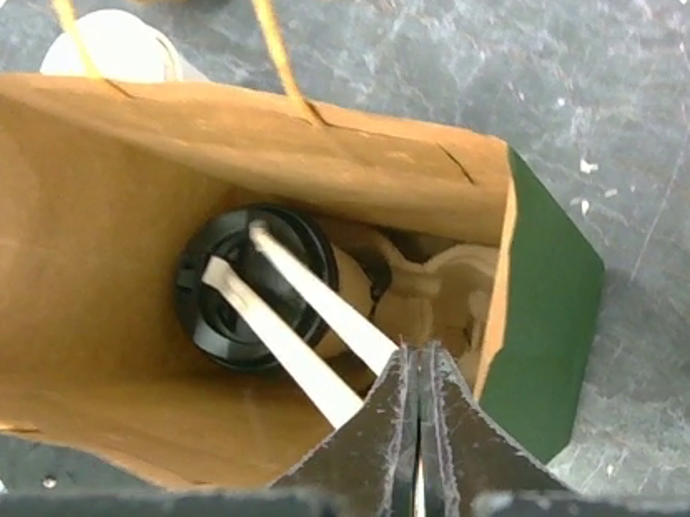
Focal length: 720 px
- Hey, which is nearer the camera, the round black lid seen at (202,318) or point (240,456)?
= point (240,456)
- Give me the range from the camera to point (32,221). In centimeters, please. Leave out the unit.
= 30.6
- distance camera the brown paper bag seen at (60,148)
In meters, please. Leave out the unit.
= 0.304
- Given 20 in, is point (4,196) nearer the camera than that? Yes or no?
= yes
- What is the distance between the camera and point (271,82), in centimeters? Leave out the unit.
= 54.3
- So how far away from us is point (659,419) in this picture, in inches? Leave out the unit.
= 15.5
